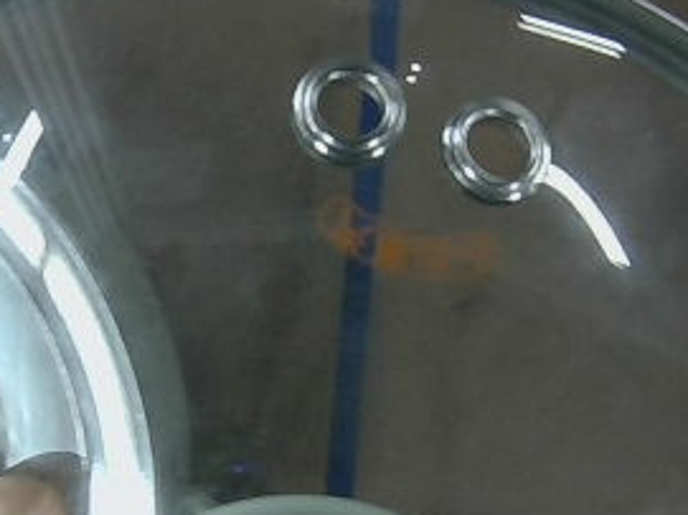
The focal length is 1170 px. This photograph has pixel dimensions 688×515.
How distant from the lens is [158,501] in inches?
8.96

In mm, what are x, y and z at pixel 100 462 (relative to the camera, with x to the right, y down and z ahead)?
(-47, 39, 220)

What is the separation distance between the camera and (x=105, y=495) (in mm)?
223

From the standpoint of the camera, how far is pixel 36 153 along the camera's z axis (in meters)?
0.20

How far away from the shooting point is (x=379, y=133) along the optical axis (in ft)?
0.69

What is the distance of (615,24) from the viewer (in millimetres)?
196

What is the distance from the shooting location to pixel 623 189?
0.681 feet

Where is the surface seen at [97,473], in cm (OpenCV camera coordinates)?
(-4.7, 4.1, 22.1)

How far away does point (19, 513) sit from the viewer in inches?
8.53

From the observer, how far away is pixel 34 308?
0.679 feet

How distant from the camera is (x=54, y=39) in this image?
0.628 feet

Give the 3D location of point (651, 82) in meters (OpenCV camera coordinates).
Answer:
(0.050, -0.028, 0.199)
